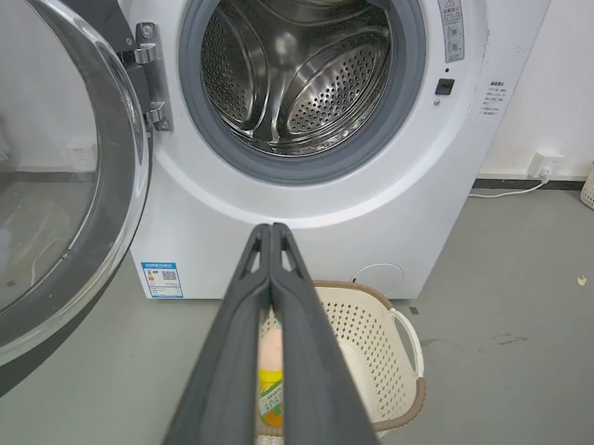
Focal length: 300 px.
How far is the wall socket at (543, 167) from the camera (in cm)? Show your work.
Physical size ≈ 11.0 cm
Edge pixels: (537, 178), (553, 150)
Size in the image = √((553 − 537)² + (178 − 150)²) = 32 px
Distance from the camera = focal length × physical size / size in the image = 300 × 11.0 / 32 = 103.1 cm
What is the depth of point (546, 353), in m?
0.603
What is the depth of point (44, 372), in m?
0.549
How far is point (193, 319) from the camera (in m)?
0.647
